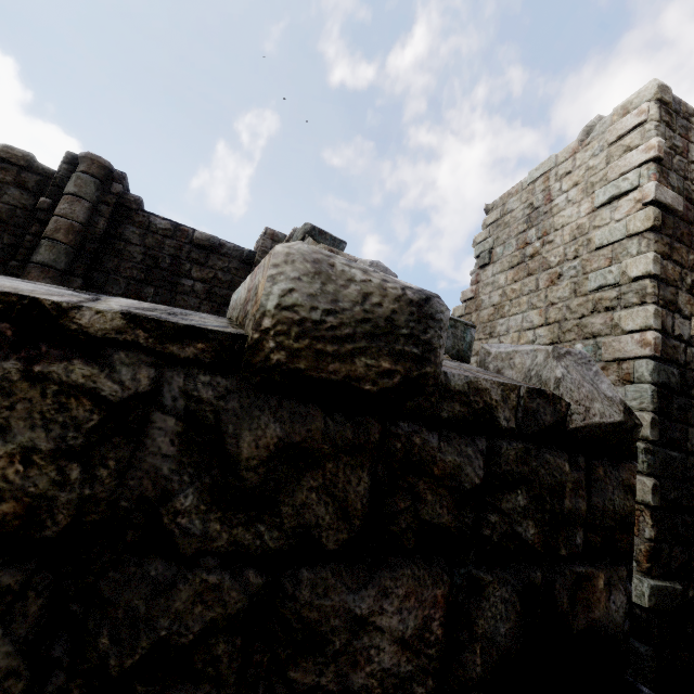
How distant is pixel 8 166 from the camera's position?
8.17 meters

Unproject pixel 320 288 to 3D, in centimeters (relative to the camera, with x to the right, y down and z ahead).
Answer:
(-8, -17, 101)

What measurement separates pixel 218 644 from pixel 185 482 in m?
0.42

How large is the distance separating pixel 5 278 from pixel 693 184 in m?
8.94

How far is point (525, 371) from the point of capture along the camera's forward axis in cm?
180

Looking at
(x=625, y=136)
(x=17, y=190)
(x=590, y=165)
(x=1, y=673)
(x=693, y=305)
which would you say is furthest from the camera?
(x=17, y=190)

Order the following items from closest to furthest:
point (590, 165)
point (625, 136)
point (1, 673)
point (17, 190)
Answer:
point (1, 673), point (625, 136), point (590, 165), point (17, 190)

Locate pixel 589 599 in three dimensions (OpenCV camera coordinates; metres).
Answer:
(1.07, 1.12, 1.54)

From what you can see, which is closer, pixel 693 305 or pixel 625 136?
pixel 693 305

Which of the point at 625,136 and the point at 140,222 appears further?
the point at 140,222

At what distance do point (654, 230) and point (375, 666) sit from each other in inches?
277

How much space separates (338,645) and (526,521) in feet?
2.82

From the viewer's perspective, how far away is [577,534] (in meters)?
1.54

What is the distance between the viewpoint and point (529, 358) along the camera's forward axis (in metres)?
1.82

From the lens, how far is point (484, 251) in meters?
9.46

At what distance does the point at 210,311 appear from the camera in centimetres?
984

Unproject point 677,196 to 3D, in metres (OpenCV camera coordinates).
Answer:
(5.39, -2.45, 5.66)

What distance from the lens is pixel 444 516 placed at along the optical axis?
4.01 feet

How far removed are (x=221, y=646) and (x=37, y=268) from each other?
9839 mm

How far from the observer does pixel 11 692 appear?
0.71 metres

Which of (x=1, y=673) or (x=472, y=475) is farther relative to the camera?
(x=472, y=475)

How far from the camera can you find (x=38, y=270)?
7734mm

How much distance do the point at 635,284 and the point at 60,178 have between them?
12226 millimetres
